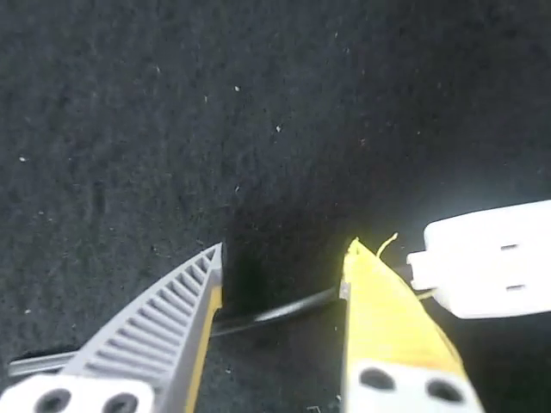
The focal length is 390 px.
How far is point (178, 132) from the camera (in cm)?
13.1
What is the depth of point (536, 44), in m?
0.137
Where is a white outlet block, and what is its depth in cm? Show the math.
Position in the image: (491, 259)
Opposite edges: (476, 211), (490, 317)
Apparent span = √((490 - 476)² + (317 - 211)²) = 107 px
True span ≈ 3.1 cm
Depth = focal length · true span / apparent span = 390 · 3.1 / 107 = 11.3 cm
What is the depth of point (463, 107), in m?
0.136
